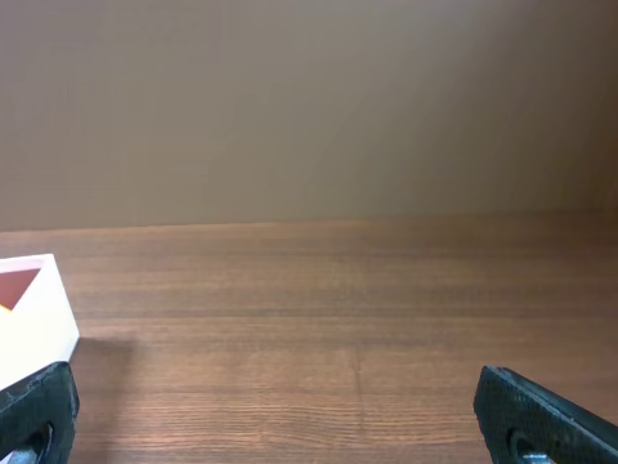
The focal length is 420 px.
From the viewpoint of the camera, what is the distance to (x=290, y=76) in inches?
21.66

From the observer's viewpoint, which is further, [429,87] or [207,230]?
[207,230]

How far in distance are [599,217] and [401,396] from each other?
0.502m

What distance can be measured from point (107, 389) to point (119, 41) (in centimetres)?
42.2

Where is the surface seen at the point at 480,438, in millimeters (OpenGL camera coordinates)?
(120, -145, -298)

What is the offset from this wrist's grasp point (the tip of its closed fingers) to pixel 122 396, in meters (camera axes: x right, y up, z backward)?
(-0.146, -0.099, -0.235)

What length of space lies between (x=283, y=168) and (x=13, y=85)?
1.243 feet

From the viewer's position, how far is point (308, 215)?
2.109 feet

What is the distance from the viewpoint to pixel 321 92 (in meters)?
0.562

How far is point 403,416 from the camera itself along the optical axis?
31.5 centimetres

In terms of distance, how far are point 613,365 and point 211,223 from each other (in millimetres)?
504

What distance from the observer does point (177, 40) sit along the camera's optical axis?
1.712 feet

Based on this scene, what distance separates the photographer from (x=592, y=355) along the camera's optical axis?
14.74 inches

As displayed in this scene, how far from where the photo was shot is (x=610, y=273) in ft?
1.625

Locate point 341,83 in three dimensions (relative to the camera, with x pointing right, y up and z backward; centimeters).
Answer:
(4.3, 19.9, -55.9)

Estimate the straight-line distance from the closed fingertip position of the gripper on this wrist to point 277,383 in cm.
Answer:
26.6

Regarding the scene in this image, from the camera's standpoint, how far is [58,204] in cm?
60.7

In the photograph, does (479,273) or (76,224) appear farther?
(76,224)

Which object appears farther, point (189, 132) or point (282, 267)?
point (189, 132)

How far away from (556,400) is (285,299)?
0.387 meters

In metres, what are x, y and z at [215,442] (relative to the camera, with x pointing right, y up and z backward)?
(-0.067, -0.150, -0.293)

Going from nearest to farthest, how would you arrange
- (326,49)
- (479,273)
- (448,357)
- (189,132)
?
(448,357) → (479,273) → (326,49) → (189,132)

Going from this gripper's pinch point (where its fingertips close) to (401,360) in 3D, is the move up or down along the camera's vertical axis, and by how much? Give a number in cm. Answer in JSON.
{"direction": "down", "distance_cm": 7.8}

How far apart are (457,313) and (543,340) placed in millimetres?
77

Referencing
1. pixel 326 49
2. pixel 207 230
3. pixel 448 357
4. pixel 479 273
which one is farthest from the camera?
pixel 207 230

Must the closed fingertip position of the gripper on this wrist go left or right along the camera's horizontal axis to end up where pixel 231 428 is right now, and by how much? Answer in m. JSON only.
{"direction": "left", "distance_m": 0.052}

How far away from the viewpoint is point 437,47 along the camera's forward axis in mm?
547
